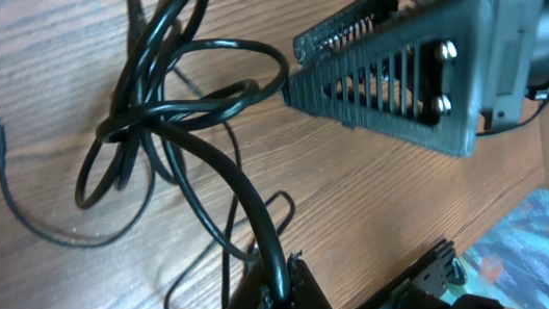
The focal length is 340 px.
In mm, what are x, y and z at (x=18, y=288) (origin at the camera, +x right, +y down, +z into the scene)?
(-222, 116, 297)

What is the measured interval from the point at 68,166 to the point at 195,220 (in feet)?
0.44

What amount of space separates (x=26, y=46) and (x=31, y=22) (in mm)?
21

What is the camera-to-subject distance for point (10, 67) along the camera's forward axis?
284mm

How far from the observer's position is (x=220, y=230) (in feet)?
1.27

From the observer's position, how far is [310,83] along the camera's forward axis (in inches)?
5.75

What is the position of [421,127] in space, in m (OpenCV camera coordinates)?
(0.061, -0.011, 0.139)

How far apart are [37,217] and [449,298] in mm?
611

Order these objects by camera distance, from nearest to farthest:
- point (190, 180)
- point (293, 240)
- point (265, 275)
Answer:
point (265, 275) → point (190, 180) → point (293, 240)

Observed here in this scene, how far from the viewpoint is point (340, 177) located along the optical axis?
470 mm

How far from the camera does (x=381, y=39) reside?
0.13 meters

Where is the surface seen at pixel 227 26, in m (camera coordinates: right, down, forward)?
(-0.052, -0.141, 0.374)

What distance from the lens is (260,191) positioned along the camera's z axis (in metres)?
0.41

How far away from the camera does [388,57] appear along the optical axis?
0.435 ft

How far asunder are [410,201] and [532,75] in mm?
413

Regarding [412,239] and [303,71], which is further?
[412,239]

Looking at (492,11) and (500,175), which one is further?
(500,175)

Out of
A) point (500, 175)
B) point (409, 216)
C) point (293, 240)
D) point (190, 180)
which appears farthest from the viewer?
point (500, 175)

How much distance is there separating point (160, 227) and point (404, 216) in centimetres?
38.1

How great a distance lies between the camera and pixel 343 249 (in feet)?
1.58

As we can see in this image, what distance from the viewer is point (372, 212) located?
50.5 cm

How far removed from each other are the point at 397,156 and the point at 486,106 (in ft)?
1.29

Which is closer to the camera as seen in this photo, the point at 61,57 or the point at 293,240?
the point at 61,57
